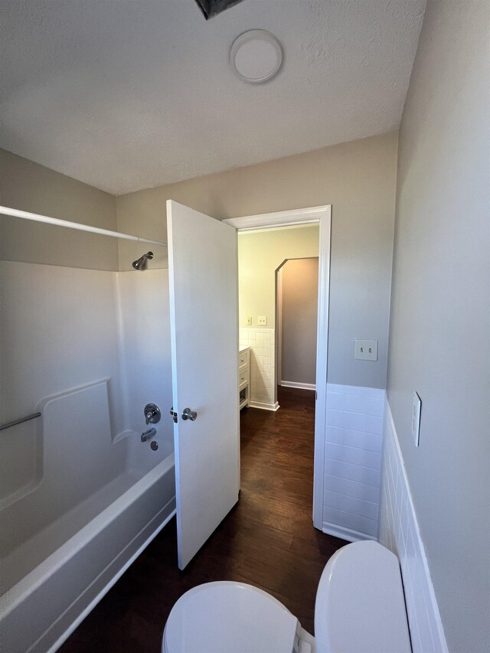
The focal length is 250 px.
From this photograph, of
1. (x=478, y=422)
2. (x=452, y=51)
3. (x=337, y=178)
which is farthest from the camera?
(x=337, y=178)

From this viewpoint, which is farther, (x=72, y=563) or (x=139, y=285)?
(x=139, y=285)

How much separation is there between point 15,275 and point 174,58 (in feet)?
4.53

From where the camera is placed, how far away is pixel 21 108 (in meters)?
1.12

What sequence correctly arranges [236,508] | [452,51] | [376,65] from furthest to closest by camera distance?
1. [236,508]
2. [376,65]
3. [452,51]

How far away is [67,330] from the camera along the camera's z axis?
1.73 m

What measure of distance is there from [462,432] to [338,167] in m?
1.49

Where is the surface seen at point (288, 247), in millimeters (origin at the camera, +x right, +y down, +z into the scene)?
(540, -984, 3139)

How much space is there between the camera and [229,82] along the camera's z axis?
1003 mm

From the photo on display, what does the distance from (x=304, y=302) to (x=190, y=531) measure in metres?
3.40

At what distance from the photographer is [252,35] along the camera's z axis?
825 mm

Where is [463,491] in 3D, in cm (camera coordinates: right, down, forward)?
(33, 25, 38)

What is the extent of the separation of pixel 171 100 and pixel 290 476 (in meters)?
2.58

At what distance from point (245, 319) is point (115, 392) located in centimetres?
191

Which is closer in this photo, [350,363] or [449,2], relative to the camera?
[449,2]

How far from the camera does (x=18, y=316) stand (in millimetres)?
1468

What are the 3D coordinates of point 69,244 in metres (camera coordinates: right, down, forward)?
(-1.23, -0.57, 1.76)

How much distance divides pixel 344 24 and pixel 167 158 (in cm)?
109

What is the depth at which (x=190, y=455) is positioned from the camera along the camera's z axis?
4.51ft

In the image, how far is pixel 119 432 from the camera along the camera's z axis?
6.85 ft

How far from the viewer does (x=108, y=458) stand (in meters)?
1.94

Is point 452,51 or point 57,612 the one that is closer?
point 452,51

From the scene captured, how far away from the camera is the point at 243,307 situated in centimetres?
349
